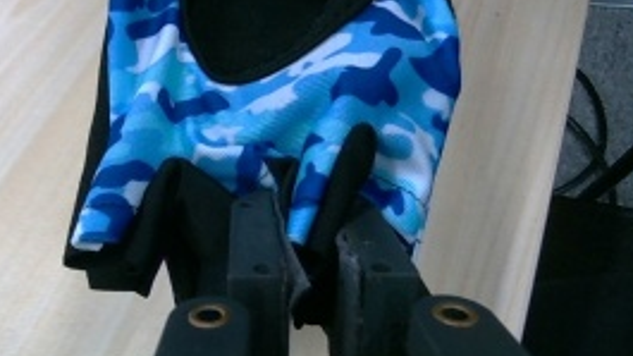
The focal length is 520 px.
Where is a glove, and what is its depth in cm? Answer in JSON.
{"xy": [280, 46], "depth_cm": 10.2}
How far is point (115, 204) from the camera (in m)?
0.091
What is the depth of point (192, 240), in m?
0.096
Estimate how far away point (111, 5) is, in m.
0.112
